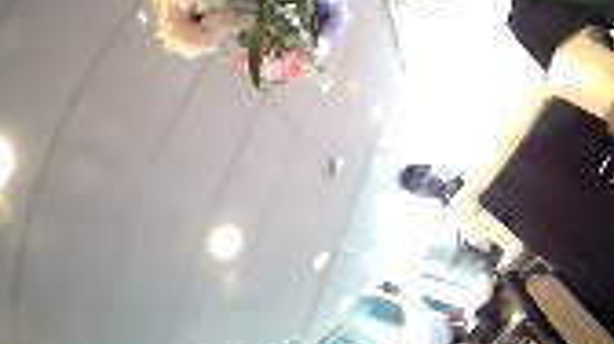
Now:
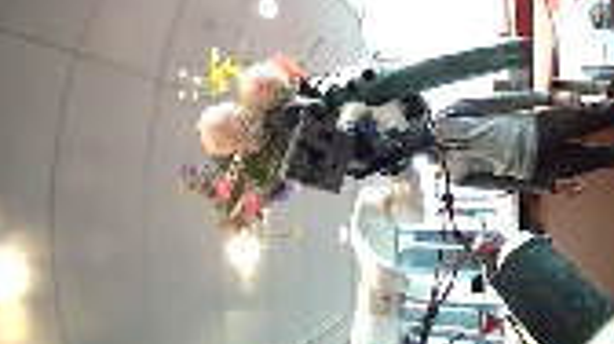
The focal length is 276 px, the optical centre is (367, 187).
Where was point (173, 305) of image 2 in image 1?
[141, 270]
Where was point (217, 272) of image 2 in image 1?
[195, 257]
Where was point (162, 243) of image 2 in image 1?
[156, 205]
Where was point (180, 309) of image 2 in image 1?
[147, 277]
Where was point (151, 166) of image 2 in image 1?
[176, 125]
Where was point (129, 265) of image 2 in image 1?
[115, 213]
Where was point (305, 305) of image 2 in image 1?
[263, 317]
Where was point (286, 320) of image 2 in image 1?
[241, 325]
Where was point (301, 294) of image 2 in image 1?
[264, 305]
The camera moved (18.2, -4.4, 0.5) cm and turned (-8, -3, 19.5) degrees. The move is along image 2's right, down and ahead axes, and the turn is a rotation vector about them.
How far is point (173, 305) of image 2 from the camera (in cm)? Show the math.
Same point in image 1: (141, 270)
Lens distortion: too large to triangulate
Estimated depth ≈ 144.5 cm
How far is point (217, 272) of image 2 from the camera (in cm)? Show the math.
Same point in image 1: (195, 257)
Lens distortion: too large to triangulate
Estimated depth ≈ 179.9 cm
